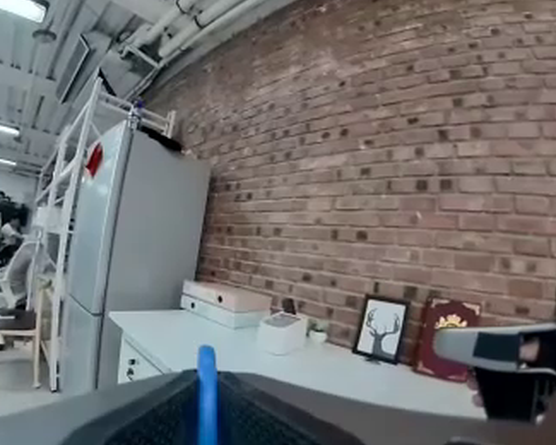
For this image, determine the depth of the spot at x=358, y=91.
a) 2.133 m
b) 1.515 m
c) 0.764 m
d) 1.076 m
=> d)
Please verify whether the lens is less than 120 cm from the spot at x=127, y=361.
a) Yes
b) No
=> a)
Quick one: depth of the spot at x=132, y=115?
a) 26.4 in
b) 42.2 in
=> b)
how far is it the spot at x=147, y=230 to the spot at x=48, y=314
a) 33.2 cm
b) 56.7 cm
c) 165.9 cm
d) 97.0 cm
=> d)
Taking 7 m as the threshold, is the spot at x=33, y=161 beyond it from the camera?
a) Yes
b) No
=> b)
